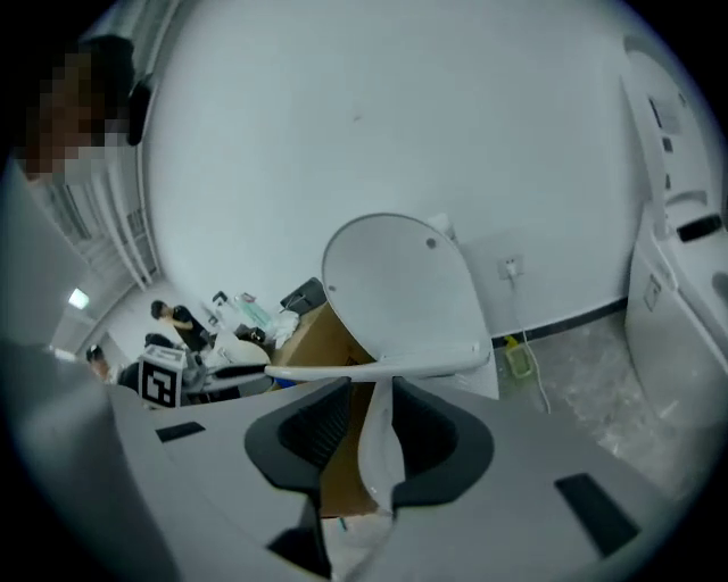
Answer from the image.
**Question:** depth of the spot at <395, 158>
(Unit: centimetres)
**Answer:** It's roughly 39.5 centimetres from the lens.

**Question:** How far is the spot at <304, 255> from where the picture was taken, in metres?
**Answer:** Its depth is about 0.733 metres.

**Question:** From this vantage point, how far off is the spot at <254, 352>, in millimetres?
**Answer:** It's about 462 millimetres away.

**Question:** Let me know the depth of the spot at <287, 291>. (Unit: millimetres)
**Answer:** Looks like 940 millimetres.

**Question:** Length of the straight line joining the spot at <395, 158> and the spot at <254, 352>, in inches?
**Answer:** It's about 27.6 inches.

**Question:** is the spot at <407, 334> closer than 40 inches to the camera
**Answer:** yes

